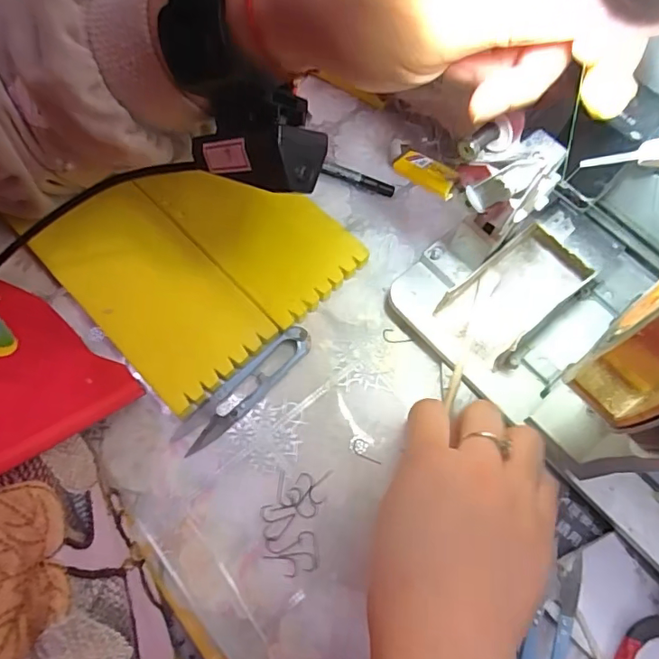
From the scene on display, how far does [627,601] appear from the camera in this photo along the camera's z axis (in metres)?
0.277

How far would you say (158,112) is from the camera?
264mm

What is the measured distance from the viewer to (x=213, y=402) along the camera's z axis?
31.1 centimetres

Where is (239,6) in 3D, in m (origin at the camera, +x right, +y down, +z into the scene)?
(-0.034, -0.123, 0.194)

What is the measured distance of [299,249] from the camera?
1.120 ft

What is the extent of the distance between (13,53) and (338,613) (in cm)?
33.1

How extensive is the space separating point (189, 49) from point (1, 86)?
13.1cm

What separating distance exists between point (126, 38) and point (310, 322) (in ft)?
0.605

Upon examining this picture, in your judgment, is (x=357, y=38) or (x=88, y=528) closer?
(x=357, y=38)

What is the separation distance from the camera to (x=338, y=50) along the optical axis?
0.179 metres

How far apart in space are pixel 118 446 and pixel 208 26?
0.228 meters

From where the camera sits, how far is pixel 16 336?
0.268 meters

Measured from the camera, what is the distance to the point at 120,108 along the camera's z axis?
0.258m

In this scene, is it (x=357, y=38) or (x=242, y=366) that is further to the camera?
(x=242, y=366)

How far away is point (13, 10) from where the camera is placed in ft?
0.851

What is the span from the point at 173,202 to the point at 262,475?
196 millimetres

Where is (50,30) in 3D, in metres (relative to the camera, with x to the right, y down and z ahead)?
(-0.128, -0.137, 0.233)

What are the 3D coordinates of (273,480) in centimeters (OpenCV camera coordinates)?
(-3.2, 8.8, 29.8)

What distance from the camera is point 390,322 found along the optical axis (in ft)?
1.123

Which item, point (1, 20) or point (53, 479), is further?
point (1, 20)

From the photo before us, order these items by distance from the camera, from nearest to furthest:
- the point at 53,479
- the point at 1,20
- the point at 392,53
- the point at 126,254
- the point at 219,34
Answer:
the point at 392,53
the point at 219,34
the point at 53,479
the point at 1,20
the point at 126,254

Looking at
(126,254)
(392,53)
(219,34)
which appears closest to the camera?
(392,53)

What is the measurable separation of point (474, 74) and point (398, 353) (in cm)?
17.6
